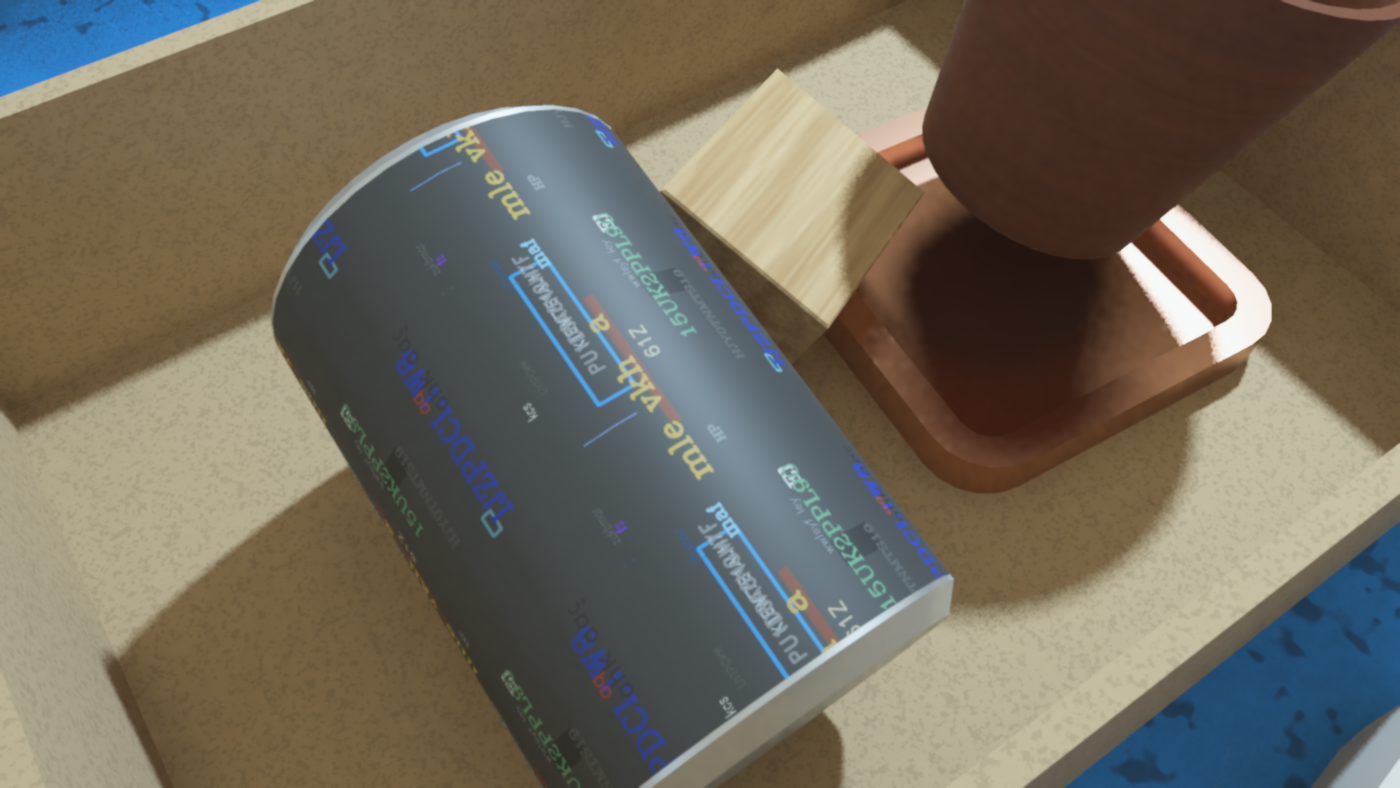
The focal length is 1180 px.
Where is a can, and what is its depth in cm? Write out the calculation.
Pixel: (595, 455)
Edges: (364, 170), (787, 735)
Span in the image = √((787 - 364)² + (735 - 170)²) = 706 px
True span ≈ 10.8 cm
Distance from the camera = focal length · true span / span in the image = 1180 · 10.8 / 706 = 18.1 cm
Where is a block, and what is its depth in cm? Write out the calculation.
Pixel: (791, 210)
Edges: (712, 138), (861, 281)
Span in the image = √((861 - 712)² + (281 - 138)²) = 207 px
True span ≈ 4.3 cm
Distance from the camera = focal length · true span / span in the image = 1180 · 4.3 / 207 = 24.5 cm
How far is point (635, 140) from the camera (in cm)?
31.7
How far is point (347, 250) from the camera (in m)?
0.19
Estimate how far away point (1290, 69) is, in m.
0.21
